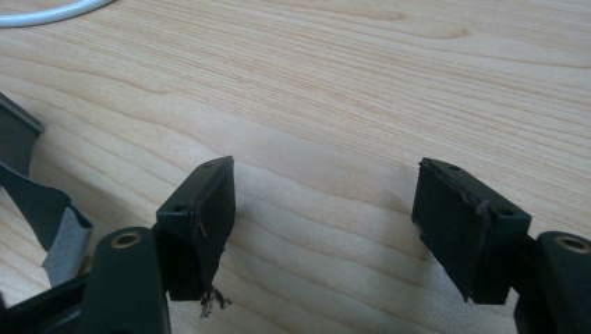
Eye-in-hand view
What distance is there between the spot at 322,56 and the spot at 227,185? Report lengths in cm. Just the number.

9.0

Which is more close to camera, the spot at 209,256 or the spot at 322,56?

spot at 209,256

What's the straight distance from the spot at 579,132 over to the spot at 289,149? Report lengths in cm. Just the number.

12.0

